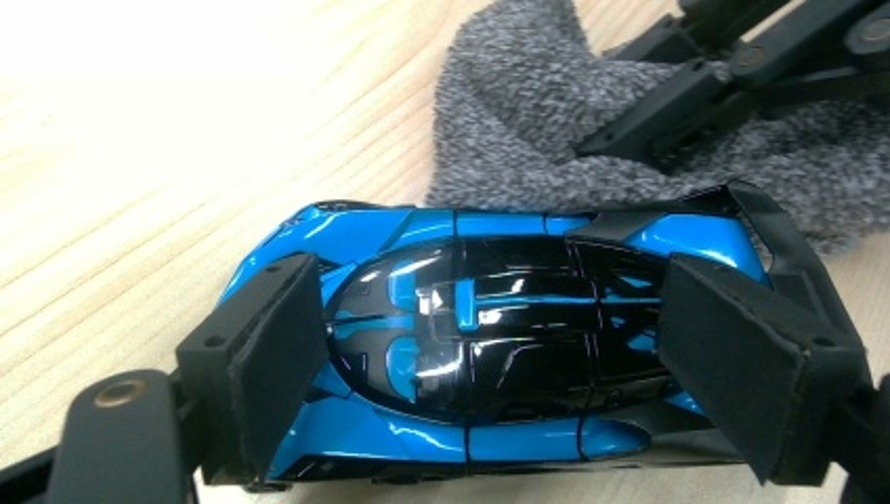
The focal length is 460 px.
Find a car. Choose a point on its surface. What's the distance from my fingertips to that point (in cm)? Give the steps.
Where the fingertips would meet: pixel (484, 282), depth ≈ 11.4 cm
Car: pixel (492, 374), depth ≈ 9.4 cm
Forward = object depth − fingertip depth = 9.4 − 11.4 = -2.0 cm
Right of the fingertips ≈ 0.0 cm
Down from the fingertips ≈ 1.8 cm
Distance = √(forward² + right² + down²) = √((-2.0)² + 0.0² + 1.8²) = 2.7 cm
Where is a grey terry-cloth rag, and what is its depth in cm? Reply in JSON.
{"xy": [530, 93], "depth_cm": 13.0}
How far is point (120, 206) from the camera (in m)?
0.141
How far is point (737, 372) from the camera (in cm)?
6.9
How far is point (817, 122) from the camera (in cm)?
12.5
